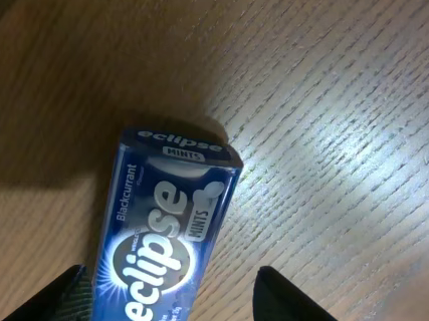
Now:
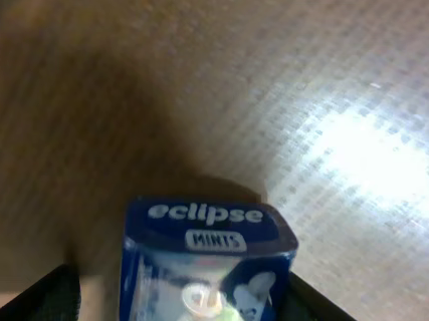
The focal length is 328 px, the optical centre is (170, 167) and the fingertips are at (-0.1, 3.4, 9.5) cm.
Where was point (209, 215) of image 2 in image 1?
[182, 142]
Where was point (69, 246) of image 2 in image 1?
[72, 163]
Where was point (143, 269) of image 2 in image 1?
[130, 167]
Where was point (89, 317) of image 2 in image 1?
[79, 220]
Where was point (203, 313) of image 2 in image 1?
[169, 209]
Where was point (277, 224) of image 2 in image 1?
[231, 154]
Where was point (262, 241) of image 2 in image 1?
[218, 159]
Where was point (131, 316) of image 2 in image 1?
[116, 204]
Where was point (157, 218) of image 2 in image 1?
[144, 136]
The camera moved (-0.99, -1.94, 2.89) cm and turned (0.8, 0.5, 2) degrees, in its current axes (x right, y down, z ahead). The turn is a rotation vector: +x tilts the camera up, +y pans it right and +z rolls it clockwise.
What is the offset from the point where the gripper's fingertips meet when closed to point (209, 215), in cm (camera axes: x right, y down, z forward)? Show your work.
Match in image 1: (182, 142)
Lens distortion: small
With the camera's turn undone = (182, 142) rotated by (-0.8, -0.5, -2) degrees = (178, 146)
Parallax in y = 146 - 215 = -69 px
Pixels from centre = 146 - 167 = -21 px
Depth = (focal length * move down - pixels from centre * move ahead) / parallax = (328 * (-1.94) - (-21) * 2.89) / (-69) = (-636.32 - (-60.69)) / (-69) = -575.63 / (-69) = 8.3 cm
Right of the camera = (x - centre x) * depth / focal length = (209 - 170) * 8.3 / 328 = 1.0 cm
Down from the camera = (y - centre y) * depth / focal length = (215 - 167) * 8.3 / 328 = 1.2 cm
From the fingertips = (right, down, depth) - fingertips = (1.0, 1.2, 8.3) - (-0.1, 3.4, 9.5) = (1.1, -2.2, -1.2) cm
Between the fingers? no
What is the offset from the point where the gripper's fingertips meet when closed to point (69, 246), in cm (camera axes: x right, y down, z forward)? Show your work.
Match in image 1: (72, 163)
Lens distortion: small
With the camera's turn undone = (72, 163) rotated by (-0.8, -0.5, -2) degrees = (69, 171)
Parallax in y = 171 - 246 = -75 px
Pixels from centre = 171 - 167 = 4 px
Depth = (focal length * move down - pixels from centre * move ahead) / parallax = (328 * (-1.94) - 4 * 2.89) / (-75) = (-636.32 - 11.56) / (-75) = -647.88 / (-75) = 8.6 cm
Right of the camera = (x - centre x) * depth / focal length = (69 - 170) * 8.6 / 328 = -2.6 cm
Down from the camera = (y - centre y) * depth / focal length = (246 - 167) * 8.6 / 328 = 2.1 cm
From the fingertips = (right, down, depth) - fingertips = (-2.6, 2.1, 8.6) - (-0.1, 3.4, 9.5) = (-2.5, -1.3, -0.9) cm
Between the fingers? maybe
